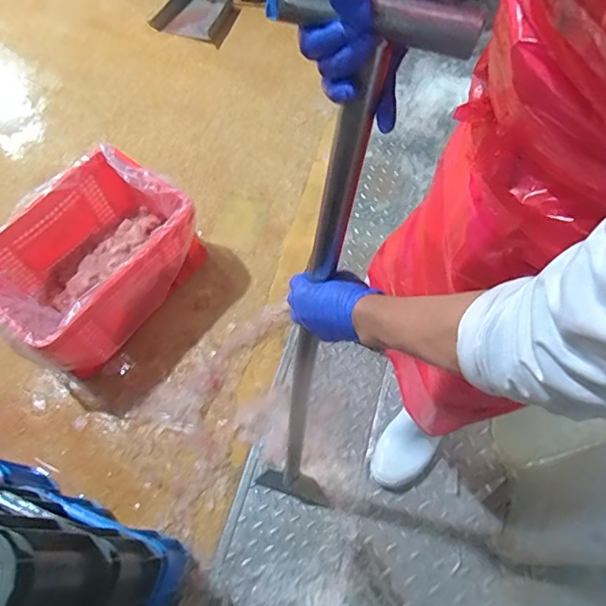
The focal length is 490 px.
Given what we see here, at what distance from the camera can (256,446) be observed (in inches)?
47.65

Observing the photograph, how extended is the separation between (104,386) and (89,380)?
43mm

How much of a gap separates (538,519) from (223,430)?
70.7 cm

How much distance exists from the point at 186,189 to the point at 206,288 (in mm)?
371

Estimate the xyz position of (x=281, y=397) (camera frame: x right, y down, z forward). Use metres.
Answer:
(-0.057, 0.242, 1.255)

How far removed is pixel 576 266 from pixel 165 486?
112.3 centimetres

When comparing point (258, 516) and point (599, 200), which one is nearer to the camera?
point (599, 200)

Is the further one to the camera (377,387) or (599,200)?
(377,387)

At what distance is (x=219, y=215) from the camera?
4.993 ft

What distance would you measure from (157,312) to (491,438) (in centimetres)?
92.0

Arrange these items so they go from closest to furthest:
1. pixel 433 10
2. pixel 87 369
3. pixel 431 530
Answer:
pixel 433 10, pixel 431 530, pixel 87 369

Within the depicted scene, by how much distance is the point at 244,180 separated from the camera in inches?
62.54

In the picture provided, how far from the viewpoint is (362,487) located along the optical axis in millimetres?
1164

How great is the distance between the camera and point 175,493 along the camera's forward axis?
117.4 cm

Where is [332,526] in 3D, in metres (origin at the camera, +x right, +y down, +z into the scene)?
(0.065, 0.510, 1.134)

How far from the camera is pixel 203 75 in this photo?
5.873 ft

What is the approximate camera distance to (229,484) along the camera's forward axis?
3.859ft

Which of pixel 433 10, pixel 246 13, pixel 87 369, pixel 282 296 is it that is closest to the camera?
pixel 433 10

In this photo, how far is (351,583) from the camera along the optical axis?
42.42 inches

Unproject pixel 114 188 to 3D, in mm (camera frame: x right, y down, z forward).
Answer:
(-556, -336, 1422)

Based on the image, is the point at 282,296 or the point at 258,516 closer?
the point at 258,516

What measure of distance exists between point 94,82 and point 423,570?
1.891 meters

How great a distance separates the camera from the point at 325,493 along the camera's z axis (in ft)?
3.764
